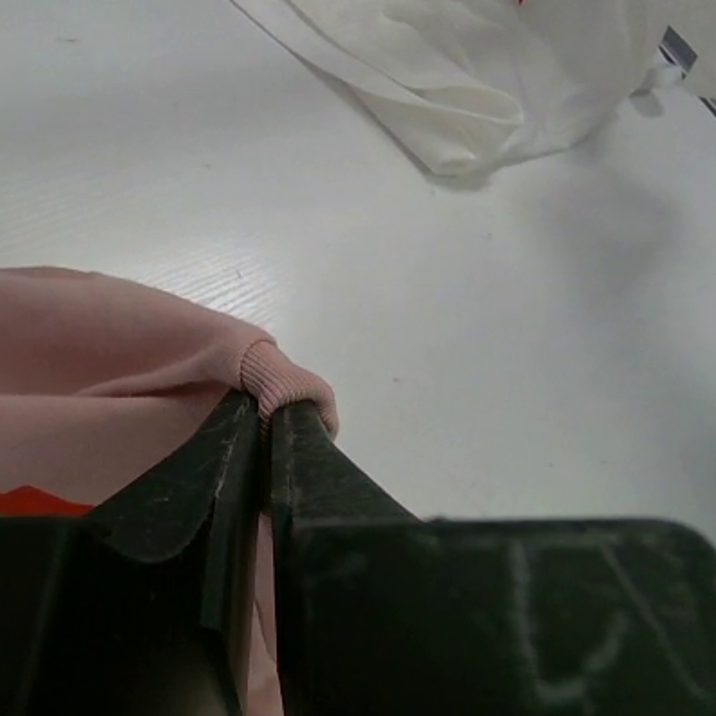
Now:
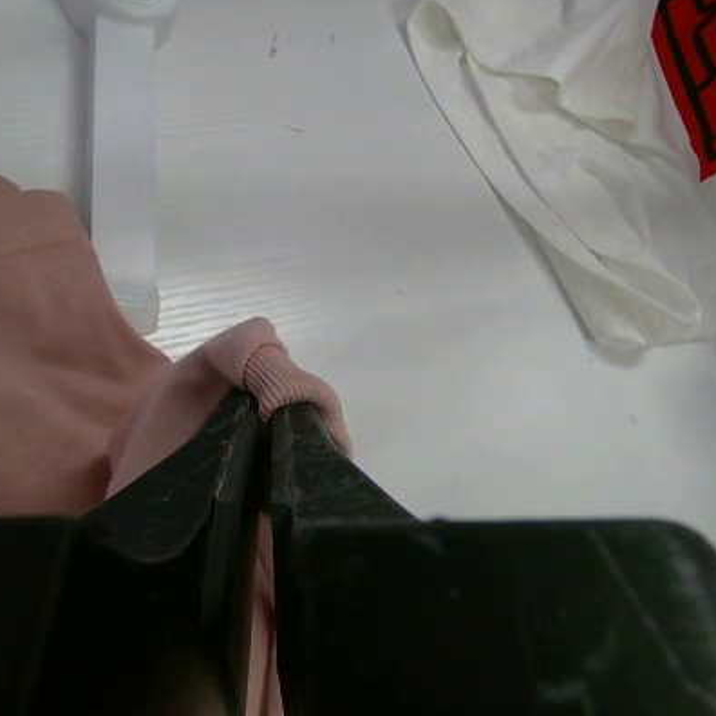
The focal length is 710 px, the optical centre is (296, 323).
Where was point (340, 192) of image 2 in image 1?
[127, 88]
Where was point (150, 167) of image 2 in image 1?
out of view
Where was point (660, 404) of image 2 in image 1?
[519, 218]
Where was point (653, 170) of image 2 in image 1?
[468, 4]
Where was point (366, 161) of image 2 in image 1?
[150, 55]
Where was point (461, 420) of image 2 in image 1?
[297, 271]
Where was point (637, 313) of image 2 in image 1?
[462, 132]
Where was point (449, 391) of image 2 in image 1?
[278, 247]
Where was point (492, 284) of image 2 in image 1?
[310, 142]
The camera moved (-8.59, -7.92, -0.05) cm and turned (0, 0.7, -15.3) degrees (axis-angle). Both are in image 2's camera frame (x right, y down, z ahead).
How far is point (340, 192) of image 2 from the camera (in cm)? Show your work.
In image 1: (127, 88)
Lens distortion: small
With the camera's turn undone = (127, 88) rotated by (0, -0.7, 15.3) degrees = (186, 50)
Shift in x = 186 − 340 = -154 px
Pixels from centre = 186 − 296 = -110 px
Depth = (focal length × move right − pixels from centre × move ahead) ÷ shift = (710 × (-8.59) − (-110) × (-0.05)) ÷ (-154) = (-6098.9 − 5.5) ÷ (-154) = -6104.4 ÷ (-154) = 39.6 cm
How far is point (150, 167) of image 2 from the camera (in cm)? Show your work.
In image 1: out of view, so can't triangulate
Depth ≈ 32.5 cm
